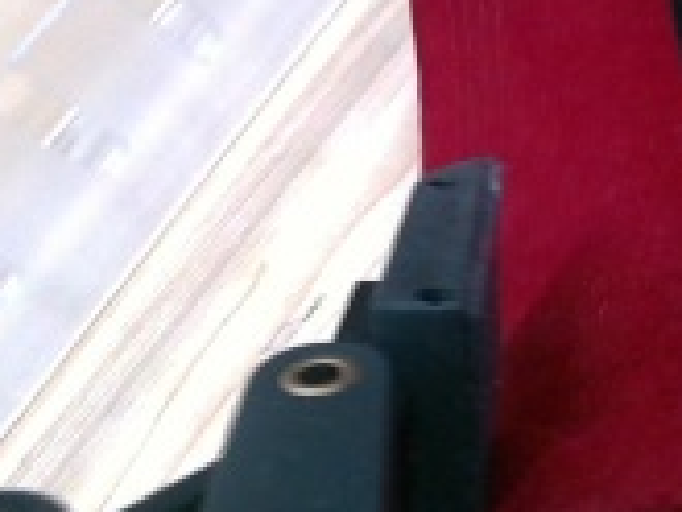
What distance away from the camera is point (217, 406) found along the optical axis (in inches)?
9.51

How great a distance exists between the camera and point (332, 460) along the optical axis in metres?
0.065

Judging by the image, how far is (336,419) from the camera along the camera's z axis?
6.9 centimetres

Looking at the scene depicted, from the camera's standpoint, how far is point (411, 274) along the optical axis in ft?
0.284

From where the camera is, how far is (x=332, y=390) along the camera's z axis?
7.3 centimetres
